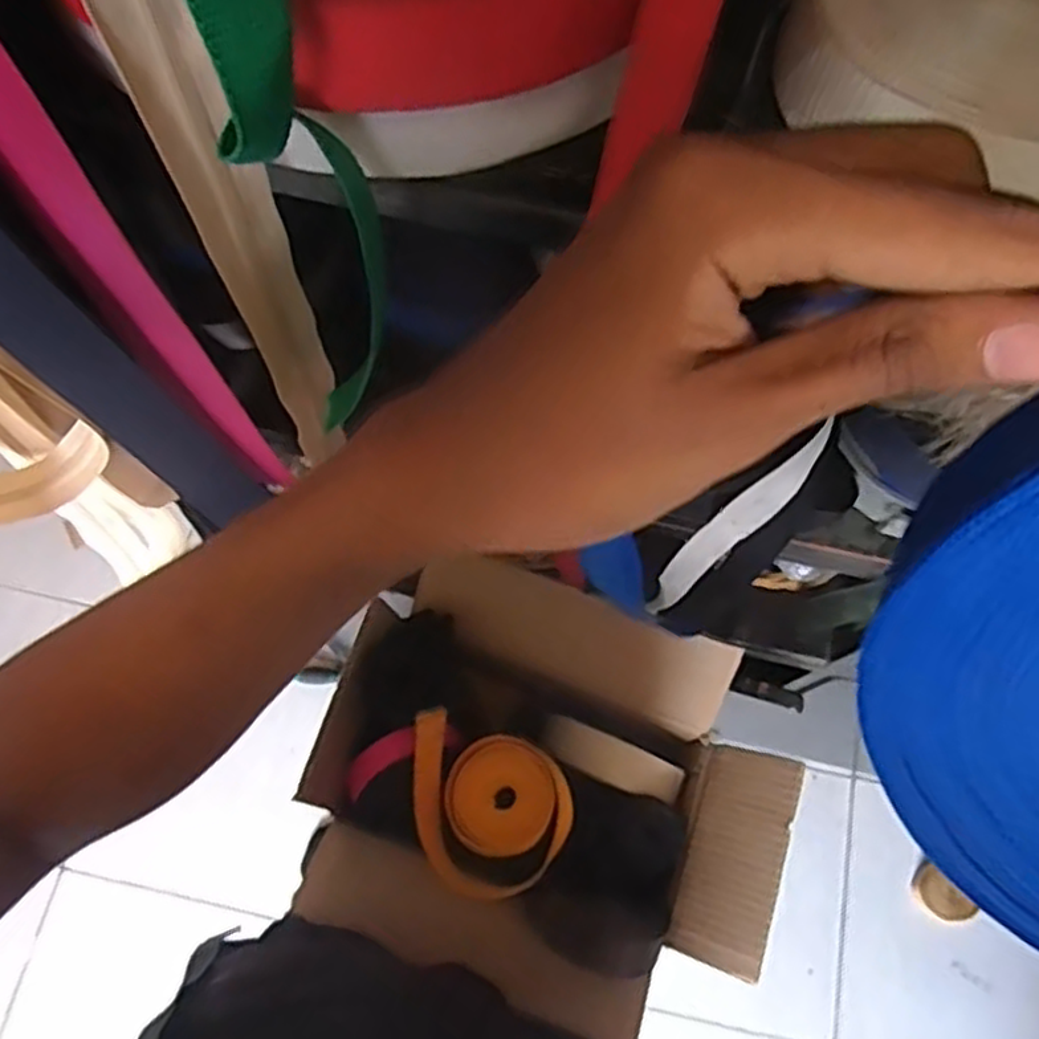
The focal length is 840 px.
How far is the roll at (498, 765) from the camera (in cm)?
69.0
